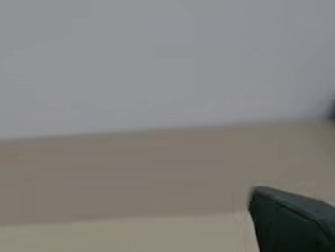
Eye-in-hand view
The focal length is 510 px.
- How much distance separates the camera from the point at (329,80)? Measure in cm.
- 59.6 cm
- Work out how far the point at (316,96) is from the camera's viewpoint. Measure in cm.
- 59.9 cm
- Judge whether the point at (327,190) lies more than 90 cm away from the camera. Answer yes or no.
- no
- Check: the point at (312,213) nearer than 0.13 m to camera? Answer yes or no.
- yes
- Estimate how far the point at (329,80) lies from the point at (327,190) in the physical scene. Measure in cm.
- 18.8 cm
